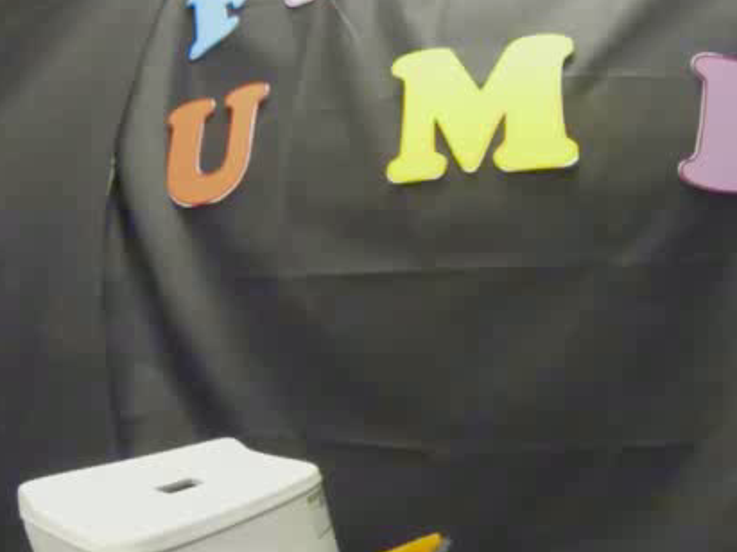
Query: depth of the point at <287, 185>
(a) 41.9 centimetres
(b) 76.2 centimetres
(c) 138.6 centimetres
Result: (c) 138.6 centimetres
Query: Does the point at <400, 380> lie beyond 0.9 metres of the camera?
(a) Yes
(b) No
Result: (a) Yes
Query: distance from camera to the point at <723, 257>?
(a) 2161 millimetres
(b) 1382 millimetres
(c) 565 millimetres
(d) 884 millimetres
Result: (d) 884 millimetres
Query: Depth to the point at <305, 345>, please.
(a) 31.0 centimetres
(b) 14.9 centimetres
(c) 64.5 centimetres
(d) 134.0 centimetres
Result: (d) 134.0 centimetres
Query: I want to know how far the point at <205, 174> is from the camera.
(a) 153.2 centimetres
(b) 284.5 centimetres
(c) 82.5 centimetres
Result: (a) 153.2 centimetres
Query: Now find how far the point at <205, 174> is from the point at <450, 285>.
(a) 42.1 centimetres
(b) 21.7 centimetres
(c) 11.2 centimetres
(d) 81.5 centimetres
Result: (d) 81.5 centimetres
